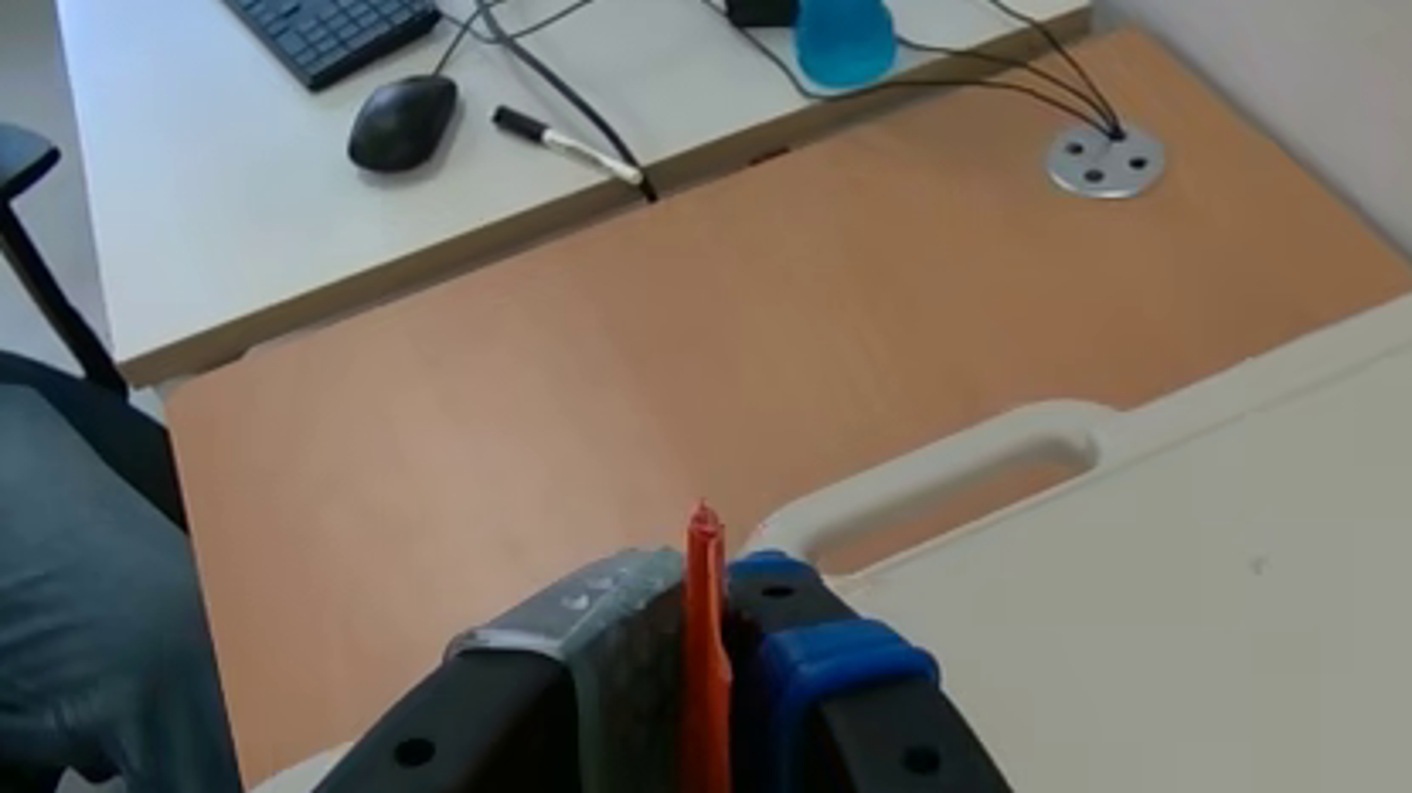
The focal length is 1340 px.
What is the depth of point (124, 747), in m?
1.015
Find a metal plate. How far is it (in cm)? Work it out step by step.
Pixel: (1100, 168)
Endpoints: (1049, 161), (1161, 161)
Apparent span = 1161 - 1049 = 112 px
Actual span ≈ 7.1 cm
Distance from the camera = focal length · actual span / apparent span = 1340 · 7.1 / 112 = 84.9 cm
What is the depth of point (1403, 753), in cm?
36.1
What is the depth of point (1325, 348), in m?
0.446
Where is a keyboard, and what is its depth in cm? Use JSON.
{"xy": [328, 8], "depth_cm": 102.2}
